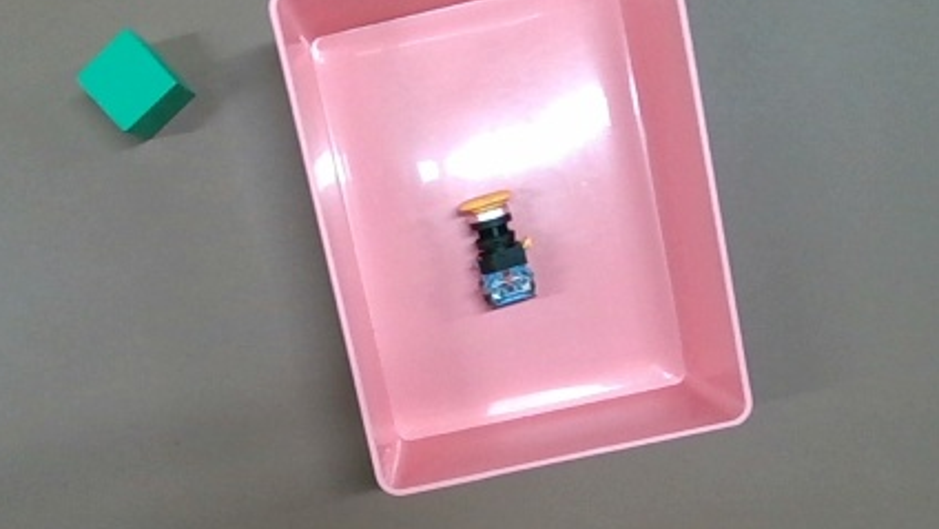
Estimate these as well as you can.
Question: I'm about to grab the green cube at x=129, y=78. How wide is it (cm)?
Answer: 6 cm.

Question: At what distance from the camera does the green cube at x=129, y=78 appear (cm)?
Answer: 56 cm.

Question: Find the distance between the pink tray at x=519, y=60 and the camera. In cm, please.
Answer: 60 cm.

